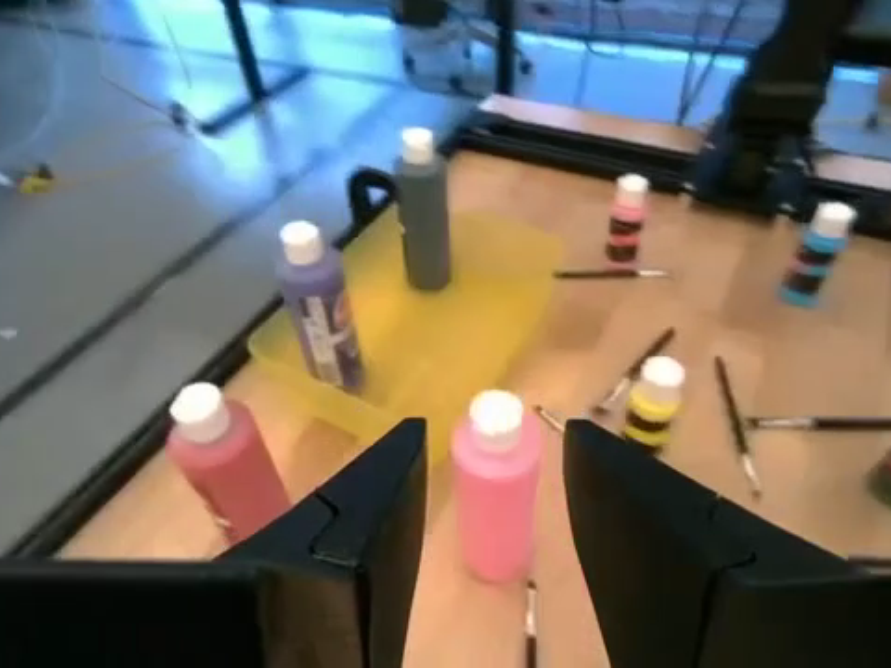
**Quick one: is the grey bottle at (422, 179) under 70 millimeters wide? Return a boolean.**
True

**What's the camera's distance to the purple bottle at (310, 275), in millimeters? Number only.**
440

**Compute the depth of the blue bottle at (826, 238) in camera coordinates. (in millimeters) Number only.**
530

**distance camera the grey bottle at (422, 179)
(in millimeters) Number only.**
534

